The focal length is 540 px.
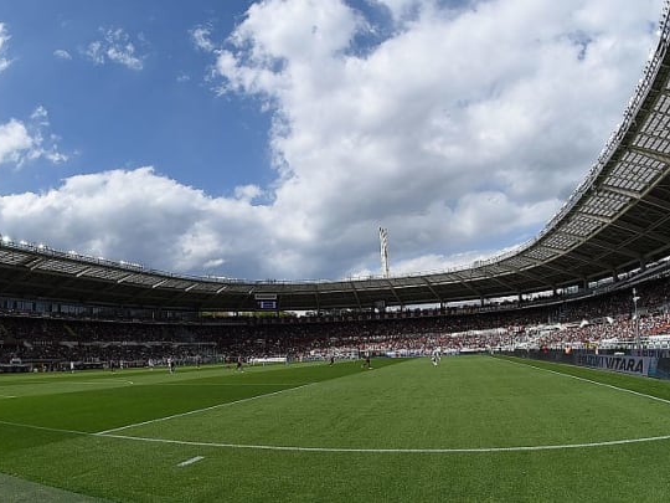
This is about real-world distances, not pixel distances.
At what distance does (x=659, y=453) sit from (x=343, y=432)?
6.21 m

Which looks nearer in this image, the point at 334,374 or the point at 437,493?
the point at 437,493

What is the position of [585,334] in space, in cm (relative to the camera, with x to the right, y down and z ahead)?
(3175, 1062, 7149)

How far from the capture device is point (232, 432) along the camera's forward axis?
43.3 ft

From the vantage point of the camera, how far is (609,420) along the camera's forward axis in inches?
539

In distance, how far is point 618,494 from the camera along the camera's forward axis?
7.38 metres

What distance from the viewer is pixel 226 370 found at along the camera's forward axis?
54541 millimetres

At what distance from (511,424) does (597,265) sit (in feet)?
234

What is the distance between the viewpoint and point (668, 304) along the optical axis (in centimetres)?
6159

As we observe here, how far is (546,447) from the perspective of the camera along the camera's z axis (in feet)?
34.5

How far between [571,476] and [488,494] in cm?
175

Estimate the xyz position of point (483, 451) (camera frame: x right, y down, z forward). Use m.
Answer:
(2.74, 3.73, 10.29)

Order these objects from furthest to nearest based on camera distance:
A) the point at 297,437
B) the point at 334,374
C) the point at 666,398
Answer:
1. the point at 334,374
2. the point at 666,398
3. the point at 297,437

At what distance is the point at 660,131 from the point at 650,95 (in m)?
5.21

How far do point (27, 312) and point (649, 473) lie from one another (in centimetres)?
8414

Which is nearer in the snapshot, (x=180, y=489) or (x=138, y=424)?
(x=180, y=489)

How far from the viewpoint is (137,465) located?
9.68 metres

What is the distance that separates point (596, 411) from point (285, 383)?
19199mm

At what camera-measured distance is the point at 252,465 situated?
9504 mm

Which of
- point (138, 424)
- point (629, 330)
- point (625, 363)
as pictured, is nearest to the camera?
point (138, 424)

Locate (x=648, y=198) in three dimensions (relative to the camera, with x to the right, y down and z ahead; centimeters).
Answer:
(2687, -461, 4869)

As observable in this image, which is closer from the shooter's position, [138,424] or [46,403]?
[138,424]

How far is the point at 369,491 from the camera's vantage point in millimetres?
7738
